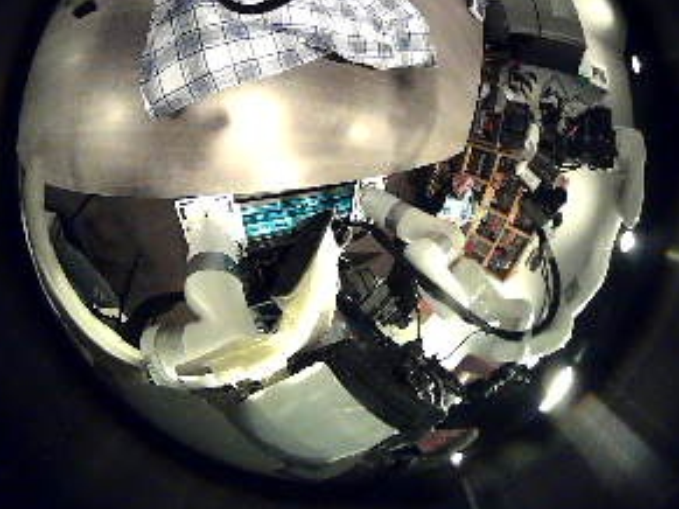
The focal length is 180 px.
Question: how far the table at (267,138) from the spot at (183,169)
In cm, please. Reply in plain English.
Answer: In the real scene, the table at (267,138) and the spot at (183,169) are separated by 14 centimetres, point to point.

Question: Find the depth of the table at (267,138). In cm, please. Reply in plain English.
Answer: The range from the camera to the table at (267,138) is 22 centimetres.

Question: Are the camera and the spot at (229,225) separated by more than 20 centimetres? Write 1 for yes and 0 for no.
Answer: 1

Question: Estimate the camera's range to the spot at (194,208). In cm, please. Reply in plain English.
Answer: Looking through the camera, the spot at (194,208) is about 30 centimetres away.

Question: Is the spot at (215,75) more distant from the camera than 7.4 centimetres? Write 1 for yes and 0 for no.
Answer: 1

